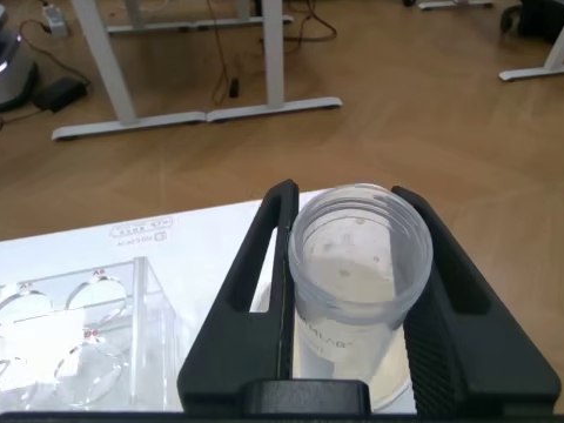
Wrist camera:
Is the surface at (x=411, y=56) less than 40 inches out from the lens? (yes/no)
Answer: No.
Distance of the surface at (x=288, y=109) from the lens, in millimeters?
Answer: Looks like 1673 millimeters.
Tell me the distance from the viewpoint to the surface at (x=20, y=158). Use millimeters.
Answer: It's 1516 millimeters away.
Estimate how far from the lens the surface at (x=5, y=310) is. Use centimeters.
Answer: It's 21.4 centimeters away.
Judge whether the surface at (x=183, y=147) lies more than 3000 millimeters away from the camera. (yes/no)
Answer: No.
